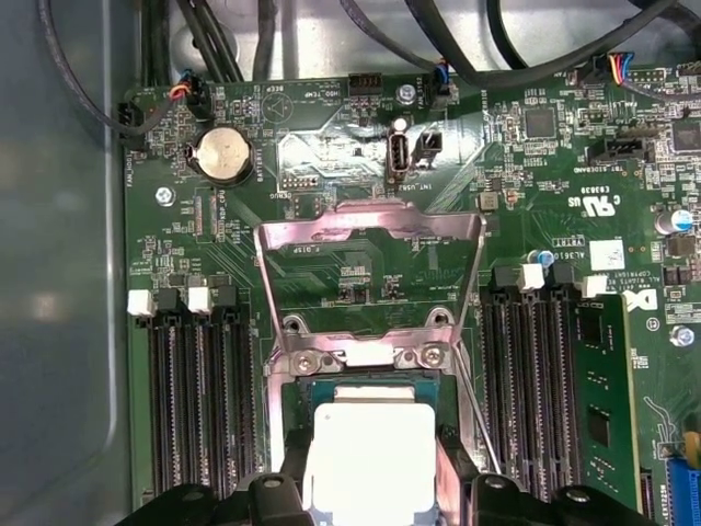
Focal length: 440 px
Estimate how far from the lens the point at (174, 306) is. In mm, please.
146 mm
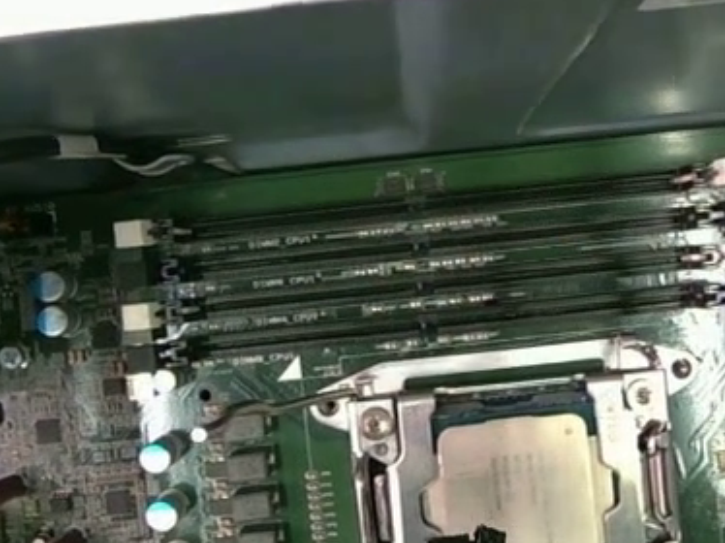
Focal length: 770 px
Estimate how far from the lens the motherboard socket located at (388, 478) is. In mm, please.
198 mm
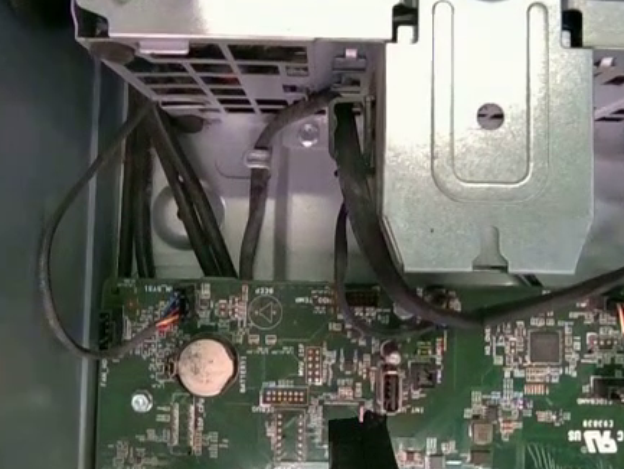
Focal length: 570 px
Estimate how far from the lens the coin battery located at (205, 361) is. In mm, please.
205 mm
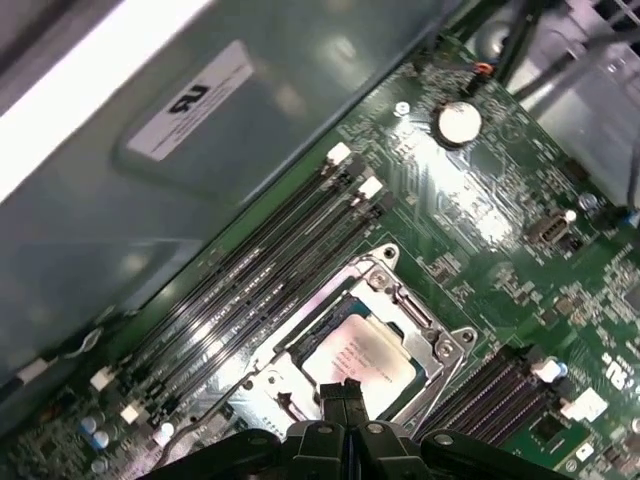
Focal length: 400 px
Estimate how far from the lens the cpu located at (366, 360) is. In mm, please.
185 mm
